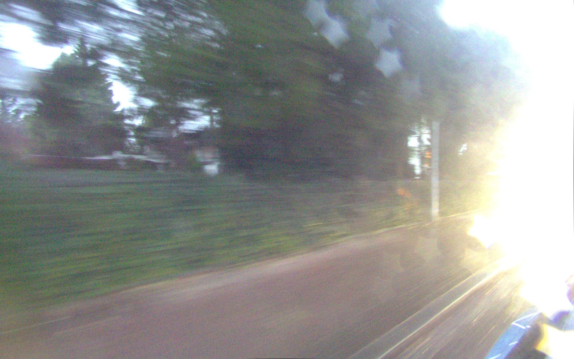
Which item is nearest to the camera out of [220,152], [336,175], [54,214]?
[54,214]

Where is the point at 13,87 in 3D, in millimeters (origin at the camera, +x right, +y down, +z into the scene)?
(-4400, -1390, 4835)

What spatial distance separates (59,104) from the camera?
24.8ft

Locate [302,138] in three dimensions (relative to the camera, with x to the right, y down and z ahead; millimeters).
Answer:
(330, -631, 5189)

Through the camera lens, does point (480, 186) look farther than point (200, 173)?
Yes

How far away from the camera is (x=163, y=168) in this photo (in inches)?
147

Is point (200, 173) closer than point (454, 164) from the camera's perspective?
Yes

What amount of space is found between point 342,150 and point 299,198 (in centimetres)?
128

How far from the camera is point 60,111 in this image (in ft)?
25.5

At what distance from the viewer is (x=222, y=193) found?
4159 millimetres

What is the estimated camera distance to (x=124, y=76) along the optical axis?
284 centimetres

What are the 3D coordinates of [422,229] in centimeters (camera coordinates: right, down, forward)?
(395, 146, 839)

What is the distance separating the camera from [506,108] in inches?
371

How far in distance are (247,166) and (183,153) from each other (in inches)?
120

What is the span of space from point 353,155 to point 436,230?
3772mm

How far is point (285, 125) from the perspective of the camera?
4952 mm

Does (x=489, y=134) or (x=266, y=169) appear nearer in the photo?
(x=266, y=169)

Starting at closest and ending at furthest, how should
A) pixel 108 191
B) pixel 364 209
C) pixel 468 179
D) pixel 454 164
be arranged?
pixel 108 191 < pixel 364 209 < pixel 454 164 < pixel 468 179

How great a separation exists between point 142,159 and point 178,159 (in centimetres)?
306

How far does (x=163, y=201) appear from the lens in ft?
11.8

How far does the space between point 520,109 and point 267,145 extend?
373 inches

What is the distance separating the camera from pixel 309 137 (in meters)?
5.25

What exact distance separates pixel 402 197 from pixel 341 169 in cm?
282
